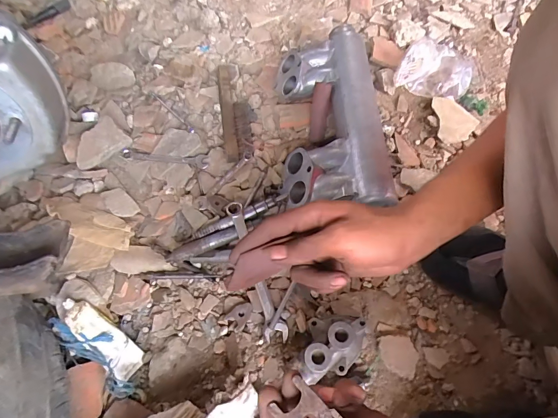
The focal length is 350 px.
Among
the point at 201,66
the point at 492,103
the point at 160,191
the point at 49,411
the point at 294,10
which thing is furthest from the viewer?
the point at 294,10

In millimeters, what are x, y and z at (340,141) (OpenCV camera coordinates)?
(96, -106, 552)

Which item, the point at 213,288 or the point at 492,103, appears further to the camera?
the point at 492,103

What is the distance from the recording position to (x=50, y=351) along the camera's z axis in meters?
0.412

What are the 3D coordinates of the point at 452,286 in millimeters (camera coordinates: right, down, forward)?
(253, 114, 514)

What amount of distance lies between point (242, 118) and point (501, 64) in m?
0.548

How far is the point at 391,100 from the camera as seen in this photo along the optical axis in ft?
2.237

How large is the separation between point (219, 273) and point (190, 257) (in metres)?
0.050

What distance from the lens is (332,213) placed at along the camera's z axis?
29.1 cm

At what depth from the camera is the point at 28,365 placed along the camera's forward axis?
374mm

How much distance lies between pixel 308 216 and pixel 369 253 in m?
0.060

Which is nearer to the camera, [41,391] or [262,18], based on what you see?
[41,391]

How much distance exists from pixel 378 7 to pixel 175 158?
58.4cm

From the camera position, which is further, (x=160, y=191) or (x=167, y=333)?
(x=160, y=191)

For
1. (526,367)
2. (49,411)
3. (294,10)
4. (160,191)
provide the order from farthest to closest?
(294,10), (160,191), (526,367), (49,411)

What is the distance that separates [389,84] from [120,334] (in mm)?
621

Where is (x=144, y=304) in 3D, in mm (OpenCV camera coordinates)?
(-191, 137, 503)

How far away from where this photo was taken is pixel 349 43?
0.624 meters

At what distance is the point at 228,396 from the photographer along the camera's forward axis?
0.397m

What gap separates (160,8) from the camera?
0.856 m

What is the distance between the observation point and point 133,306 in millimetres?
503

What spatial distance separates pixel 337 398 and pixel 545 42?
23.0 centimetres

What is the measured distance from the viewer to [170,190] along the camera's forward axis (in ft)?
1.949
